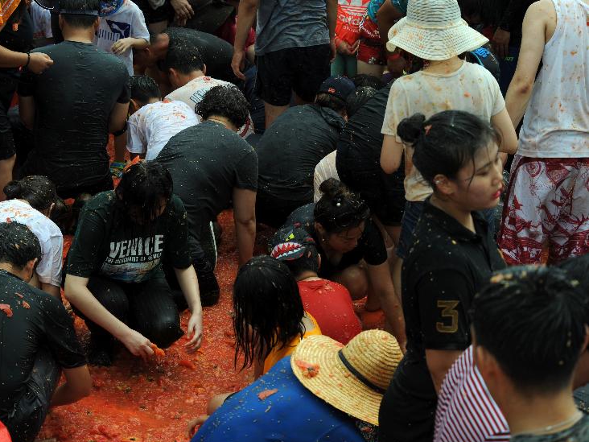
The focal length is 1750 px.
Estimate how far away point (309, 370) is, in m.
5.270
